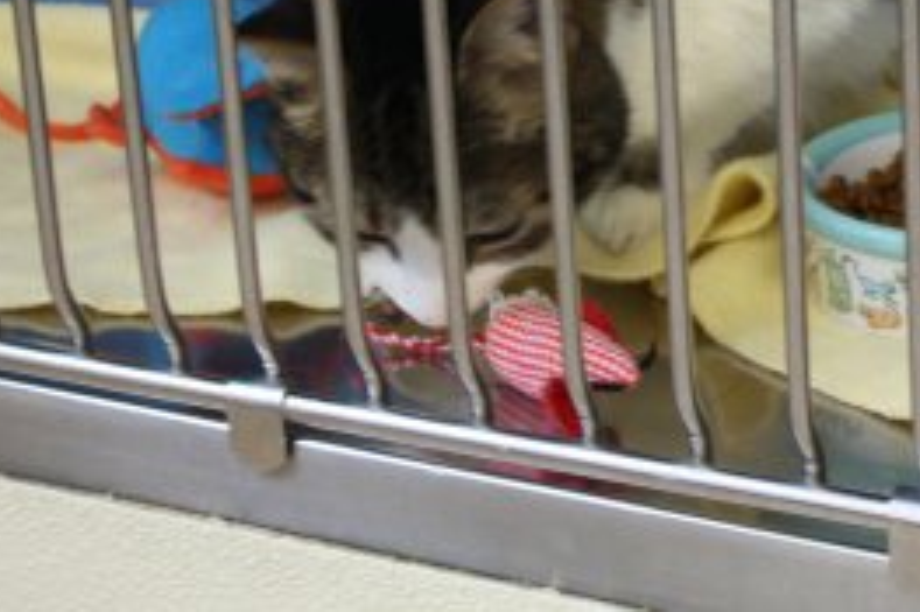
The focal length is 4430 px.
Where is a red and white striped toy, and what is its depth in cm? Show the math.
Pixel: (526, 351)
Edge pixels: (365, 330), (638, 361)
Size in pixels = sqrt((638 - 365)^2 + (361 - 330)^2) = 275 px
Physical size ≈ 9.7 cm
Depth = focal length * physical size / size in pixels = 4430 * 9.7 / 275 = 156.3 cm
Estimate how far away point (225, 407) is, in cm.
148.3
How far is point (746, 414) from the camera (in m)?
1.512
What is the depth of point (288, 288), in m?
1.631
